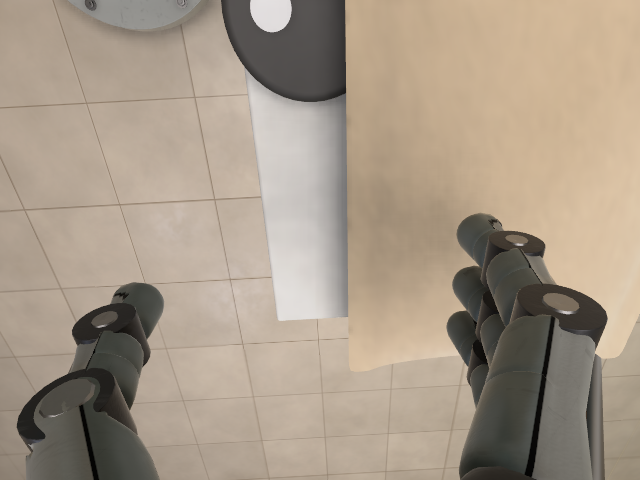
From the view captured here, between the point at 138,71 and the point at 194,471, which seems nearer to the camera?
the point at 138,71

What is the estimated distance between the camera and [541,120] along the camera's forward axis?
131 millimetres

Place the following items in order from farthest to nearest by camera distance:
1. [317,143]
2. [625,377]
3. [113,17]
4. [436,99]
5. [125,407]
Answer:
1. [625,377]
2. [113,17]
3. [317,143]
4. [436,99]
5. [125,407]

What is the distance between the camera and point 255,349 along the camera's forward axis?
4.463ft

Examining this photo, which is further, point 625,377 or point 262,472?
point 262,472

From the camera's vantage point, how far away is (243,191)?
1072mm

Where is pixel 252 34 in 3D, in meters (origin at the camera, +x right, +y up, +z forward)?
(-0.027, 0.082, 0.137)

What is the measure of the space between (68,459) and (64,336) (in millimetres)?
1591

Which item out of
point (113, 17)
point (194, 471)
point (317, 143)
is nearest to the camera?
point (317, 143)

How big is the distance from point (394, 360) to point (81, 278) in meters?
1.33

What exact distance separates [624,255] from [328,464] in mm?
1905

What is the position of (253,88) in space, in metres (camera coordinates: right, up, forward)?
(-0.030, 0.067, 0.152)

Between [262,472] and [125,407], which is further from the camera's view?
[262,472]

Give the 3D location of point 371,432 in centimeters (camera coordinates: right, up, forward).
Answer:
(24.2, -90.5, 160.5)

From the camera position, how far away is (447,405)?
153.6cm

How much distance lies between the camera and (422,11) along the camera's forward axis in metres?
0.12

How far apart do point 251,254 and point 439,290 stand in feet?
3.43

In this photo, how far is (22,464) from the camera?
1642 mm

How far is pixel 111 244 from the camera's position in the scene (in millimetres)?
1141

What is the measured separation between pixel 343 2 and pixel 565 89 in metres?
0.09

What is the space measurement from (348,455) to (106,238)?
57.69 inches

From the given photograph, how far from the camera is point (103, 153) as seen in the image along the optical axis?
1.01 meters

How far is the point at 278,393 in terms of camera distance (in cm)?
147.4
